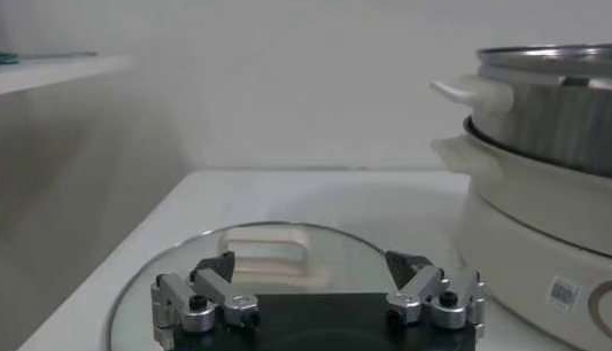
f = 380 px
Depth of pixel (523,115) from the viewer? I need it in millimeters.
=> 290 millimeters
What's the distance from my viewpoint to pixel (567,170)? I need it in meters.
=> 0.264 meters
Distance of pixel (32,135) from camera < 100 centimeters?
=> yes
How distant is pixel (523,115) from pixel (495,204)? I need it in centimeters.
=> 8.2 centimeters
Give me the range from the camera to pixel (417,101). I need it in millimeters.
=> 658 millimeters
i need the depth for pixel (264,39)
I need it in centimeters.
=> 62.9 centimeters
